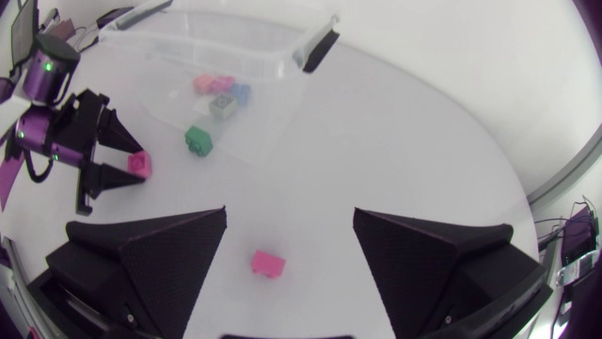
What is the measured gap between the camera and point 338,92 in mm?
392

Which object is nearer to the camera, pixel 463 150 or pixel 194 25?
pixel 194 25

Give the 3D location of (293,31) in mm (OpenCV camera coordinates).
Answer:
(2, -181, 268)

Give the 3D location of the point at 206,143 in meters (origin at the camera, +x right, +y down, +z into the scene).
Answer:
(-0.114, -0.020, 0.267)

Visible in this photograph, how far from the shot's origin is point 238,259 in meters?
0.217

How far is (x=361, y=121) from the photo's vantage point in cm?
35.8

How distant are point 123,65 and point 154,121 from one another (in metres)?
0.284

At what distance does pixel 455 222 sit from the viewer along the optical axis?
0.893 ft

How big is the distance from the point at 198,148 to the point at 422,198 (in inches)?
13.41

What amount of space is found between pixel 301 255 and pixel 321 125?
201 millimetres

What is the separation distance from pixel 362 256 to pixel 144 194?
29.6 cm

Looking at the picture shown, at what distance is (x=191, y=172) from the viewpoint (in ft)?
0.873

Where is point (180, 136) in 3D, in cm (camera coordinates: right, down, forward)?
(-17.2, -3.4, 29.5)

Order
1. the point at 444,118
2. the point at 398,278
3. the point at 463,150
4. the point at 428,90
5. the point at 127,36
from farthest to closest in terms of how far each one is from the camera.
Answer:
the point at 428,90, the point at 444,118, the point at 463,150, the point at 127,36, the point at 398,278

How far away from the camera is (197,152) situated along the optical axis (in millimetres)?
276

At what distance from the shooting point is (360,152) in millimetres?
321

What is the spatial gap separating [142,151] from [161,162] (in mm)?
33

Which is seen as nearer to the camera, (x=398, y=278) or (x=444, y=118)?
(x=398, y=278)

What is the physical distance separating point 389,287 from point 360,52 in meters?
0.581

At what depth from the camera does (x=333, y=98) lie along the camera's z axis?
1.249 ft

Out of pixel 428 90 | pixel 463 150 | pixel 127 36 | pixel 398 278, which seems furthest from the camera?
pixel 428 90

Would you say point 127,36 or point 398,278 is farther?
point 127,36

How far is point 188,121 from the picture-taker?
0.270 meters
